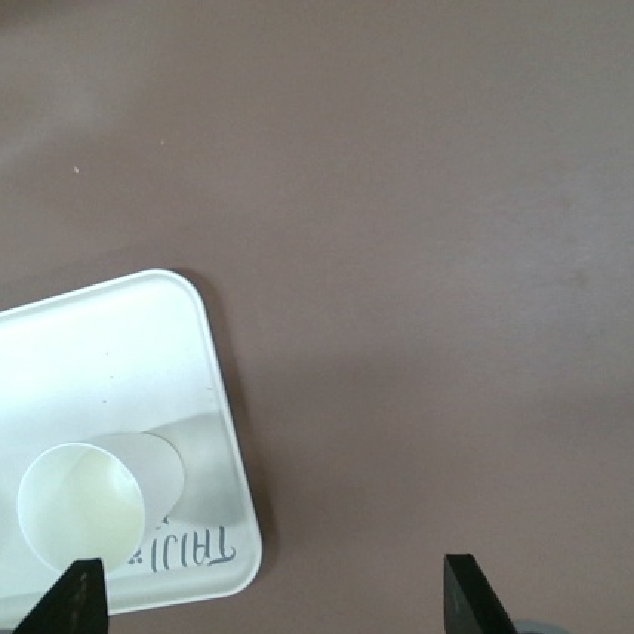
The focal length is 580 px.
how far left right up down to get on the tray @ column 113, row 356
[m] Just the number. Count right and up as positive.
-0.124, +0.034

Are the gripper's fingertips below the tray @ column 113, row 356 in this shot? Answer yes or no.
Yes

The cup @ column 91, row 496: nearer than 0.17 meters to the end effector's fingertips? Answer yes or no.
No

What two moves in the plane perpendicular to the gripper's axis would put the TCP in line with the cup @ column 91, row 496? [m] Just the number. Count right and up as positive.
-0.141, -0.063

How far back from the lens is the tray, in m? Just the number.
0.391

